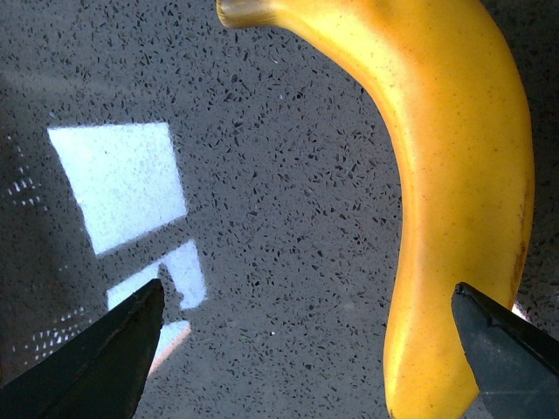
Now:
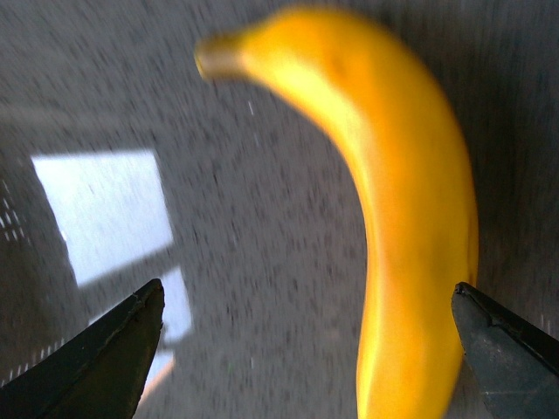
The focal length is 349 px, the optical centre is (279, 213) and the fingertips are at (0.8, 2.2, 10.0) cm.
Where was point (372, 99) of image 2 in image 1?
[421, 44]
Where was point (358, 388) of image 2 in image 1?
[386, 367]
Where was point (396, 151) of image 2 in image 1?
[446, 105]
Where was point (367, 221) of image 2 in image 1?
[404, 187]
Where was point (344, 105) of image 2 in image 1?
[386, 52]
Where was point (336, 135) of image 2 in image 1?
[374, 89]
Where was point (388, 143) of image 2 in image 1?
[437, 96]
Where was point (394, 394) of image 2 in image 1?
[426, 373]
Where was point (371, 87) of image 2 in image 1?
[420, 30]
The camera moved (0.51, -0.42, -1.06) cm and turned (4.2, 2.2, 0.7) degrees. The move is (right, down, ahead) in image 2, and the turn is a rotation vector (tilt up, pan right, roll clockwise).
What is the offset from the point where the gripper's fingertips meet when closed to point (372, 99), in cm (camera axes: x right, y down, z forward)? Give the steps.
Same point in image 1: (421, 44)
Lens distortion: small
Corrected for the turn = (421, 44) rotated by (-4.2, -2.2, -0.7) degrees = (400, 75)
Parallax in x = 400 - 372 = 28 px
Pixels from centre = 400 - 279 = 121 px
Depth = (focal length · move right - pixels from centre · move ahead) / parallax = (349 · 0.51 - 121 · (-1.06)) / 28 = (177.99 - (-128.26)) / 28 = 306.25 / 28 = 10.9 cm
Right of the camera = (x - centre x) · depth / focal length = (372 - 279) · 10.9 / 349 = 2.9 cm
Down from the camera = (y - centre y) · depth / focal length = (99 - 213) · 10.9 / 349 = -3.6 cm
From the fingertips = (right, down, depth) - fingertips = (2.9, -3.6, 10.9) - (0.8, 2.2, 10.0) = (2.1, -5.8, 0.9) cm
Would the fingertips close on that exact spot? no
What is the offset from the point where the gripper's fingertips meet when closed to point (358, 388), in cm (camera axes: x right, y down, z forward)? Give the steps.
Same point in image 1: (386, 367)
Lens distortion: small
Corrected for the turn = (386, 367) rotated by (-4.2, -2.2, -0.7) degrees = (377, 395)
Parallax in x = 377 - 358 = 19 px
Pixels from centre = 377 - 279 = 98 px
Depth = (focal length · move right - pixels from centre · move ahead) / parallax = (349 · 0.51 - 98 · (-1.06)) / 19 = (177.99 - (-103.88)) / 19 = 281.87 / 19 = 14.8 cm
Right of the camera = (x - centre x) · depth / focal length = (358 - 279) · 14.8 / 349 = 3.4 cm
Down from the camera = (y - centre y) · depth / focal length = (388 - 213) · 14.8 / 349 = 7.4 cm
From the fingertips = (right, down, depth) - fingertips = (3.4, 7.4, 14.8) - (0.8, 2.2, 10.0) = (2.6, 5.2, 4.8) cm
Would the fingertips close on that exact spot? no
